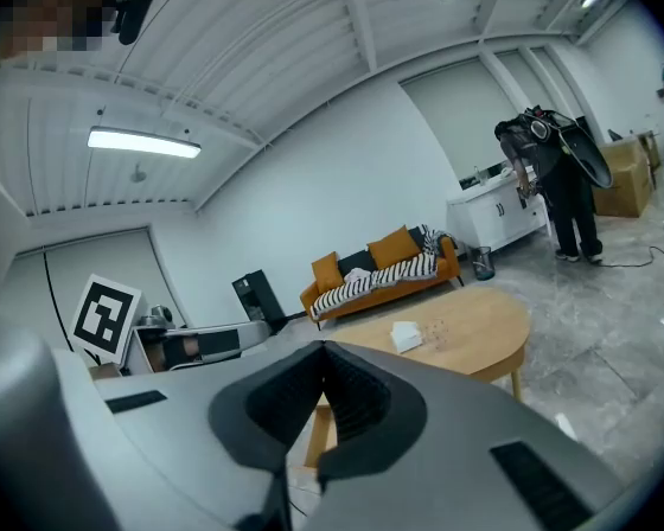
what depth is the point at x=159, y=247 at
(Unit: m) 2.1 meters
what depth is the table seen at x=473, y=333 at
(Unit: m) 0.5 meters
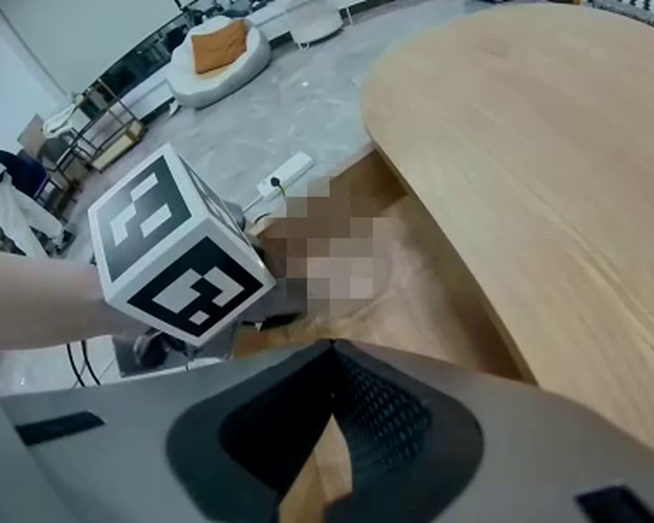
what depth is the point at x=325, y=283 at
(Unit: m) 0.3 meters
what depth is the point at x=176, y=116 at
(Unit: m) 2.0 meters
